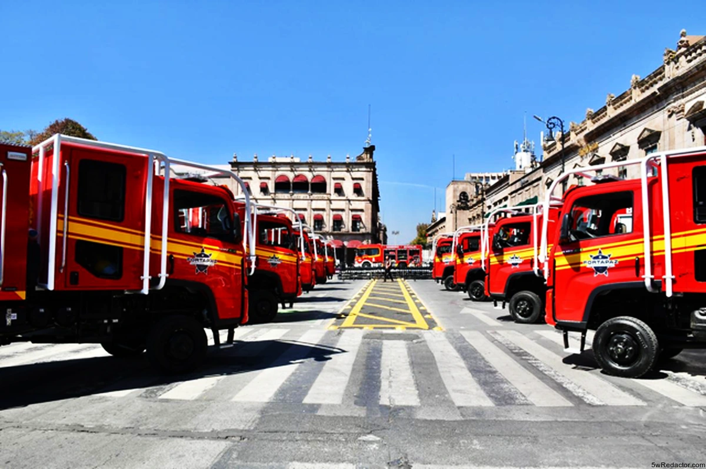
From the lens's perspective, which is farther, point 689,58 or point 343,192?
point 343,192

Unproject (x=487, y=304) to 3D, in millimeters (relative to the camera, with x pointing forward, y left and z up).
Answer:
(18812, -4894, -2559)

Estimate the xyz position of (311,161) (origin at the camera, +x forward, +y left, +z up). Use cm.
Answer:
(7725, 620, 1095)

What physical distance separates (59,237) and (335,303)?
13.5m

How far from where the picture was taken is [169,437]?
4645 millimetres

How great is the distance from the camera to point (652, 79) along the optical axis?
28.4 meters

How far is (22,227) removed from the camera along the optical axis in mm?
5602

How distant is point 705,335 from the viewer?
6.66 metres

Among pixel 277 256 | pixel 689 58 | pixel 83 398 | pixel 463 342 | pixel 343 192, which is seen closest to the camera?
pixel 83 398

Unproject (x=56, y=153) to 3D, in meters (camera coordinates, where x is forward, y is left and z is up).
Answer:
(5.88, 3.37, 0.93)

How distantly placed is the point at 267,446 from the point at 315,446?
1.35 ft

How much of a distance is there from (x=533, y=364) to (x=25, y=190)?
730 centimetres

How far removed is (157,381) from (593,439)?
5192 mm

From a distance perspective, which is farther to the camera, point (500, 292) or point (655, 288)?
point (500, 292)

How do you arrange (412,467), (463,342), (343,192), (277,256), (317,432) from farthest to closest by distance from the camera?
1. (343,192)
2. (277,256)
3. (463,342)
4. (317,432)
5. (412,467)

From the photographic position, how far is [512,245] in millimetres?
14242

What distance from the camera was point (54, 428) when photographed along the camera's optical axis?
4.90 metres

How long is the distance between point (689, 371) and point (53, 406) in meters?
8.27

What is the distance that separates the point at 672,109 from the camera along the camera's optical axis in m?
26.0

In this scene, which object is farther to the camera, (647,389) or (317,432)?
(647,389)

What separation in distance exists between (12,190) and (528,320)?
11.6 m

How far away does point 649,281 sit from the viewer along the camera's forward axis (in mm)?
6797

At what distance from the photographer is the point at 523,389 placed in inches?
254
